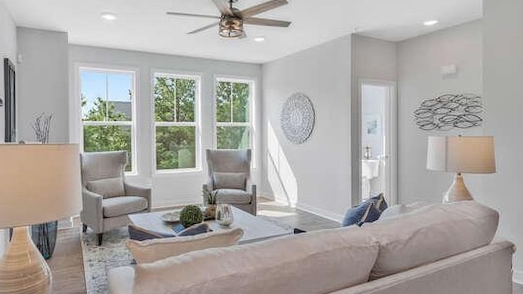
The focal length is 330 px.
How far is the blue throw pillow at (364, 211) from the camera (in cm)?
208.0
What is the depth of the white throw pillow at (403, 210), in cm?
212.5
